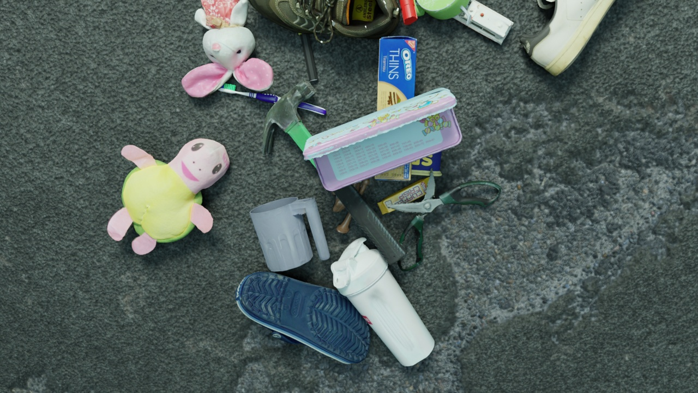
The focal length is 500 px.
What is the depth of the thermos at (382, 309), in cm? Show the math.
Edges: (342, 252), (427, 357)
Actual size parallel to the image plane ~ 22.6 cm
Size in the image = sqrt((427 - 342)**2 + (357 - 252)**2) = 135 px
Distance = focal length * actual size / size in the image = 500 * 22.6 / 135 = 83.7 cm
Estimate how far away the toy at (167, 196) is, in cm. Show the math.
Edges: (108, 221), (213, 221)
Actual size parallel to the image plane ~ 17.4 cm
Size in the image = 213 - 108 = 105 px
Distance = focal length * actual size / size in the image = 500 * 17.4 / 105 = 82.9 cm
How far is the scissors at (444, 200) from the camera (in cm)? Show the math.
Edges: (398, 266), (498, 184)
Actual size parallel to the image plane ~ 21.5 cm
Size in the image = sqrt((498 - 398)**2 + (266 - 184)**2) = 129 px
Distance = focal length * actual size / size in the image = 500 * 21.5 / 129 = 83.3 cm
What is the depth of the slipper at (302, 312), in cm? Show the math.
Edges: (239, 284), (370, 343)
Actual size parallel to the image plane ~ 24.7 cm
Size in the image = sqrt((370 - 239)**2 + (343 - 284)**2) = 144 px
Distance = focal length * actual size / size in the image = 500 * 24.7 / 144 = 85.8 cm
